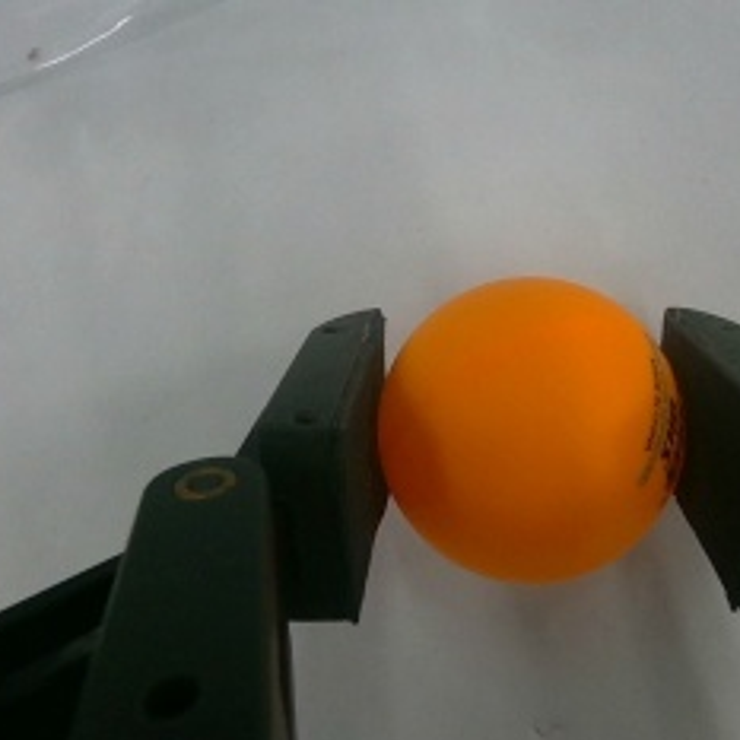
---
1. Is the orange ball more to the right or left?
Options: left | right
right
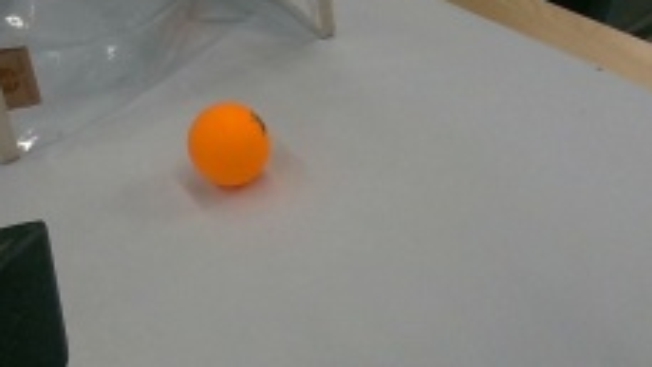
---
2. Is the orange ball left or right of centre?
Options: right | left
left
